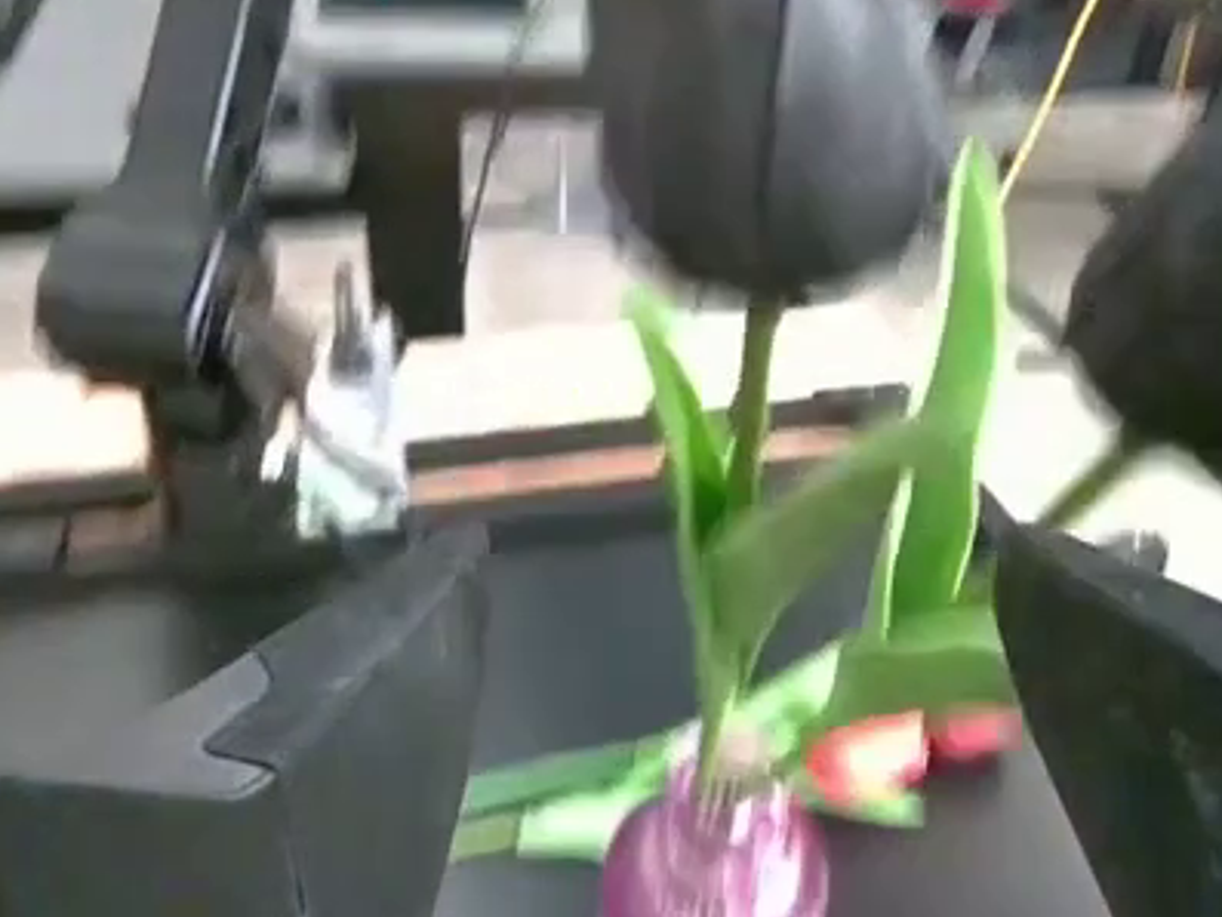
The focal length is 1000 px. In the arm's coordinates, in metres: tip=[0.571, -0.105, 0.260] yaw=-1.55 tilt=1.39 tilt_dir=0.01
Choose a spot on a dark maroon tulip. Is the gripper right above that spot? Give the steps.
Dark maroon tulip: at (761, 69)
Where the gripper would land: below the image
Offset right in the image ≈ -0.001 m
Offset up in the image ≈ 0.060 m
Image right, in the arm's axes = (cos(yaw), sin(yaw)) = (cos(-1.55), sin(-1.55)) = (0.021, -1.000)
Image up, in the arm's axes = (-sin(yaw), cos(yaw)) = (1.000, 0.021)
Move = offset right × image right + offset up × image up = -0.001 × (0.021, -1.000) + 0.060 × (1.000, 0.021) = (0.060, 0.002) m
Goal = tip + move = (0.571, -0.105) + (0.060, 0.002) = (0.631, -0.103) m
Length of the move = √(0.060² + 0.002²) = 0.060 m
Lined up (within 0.02 m)? 0.060 ≥ 0.02, so no
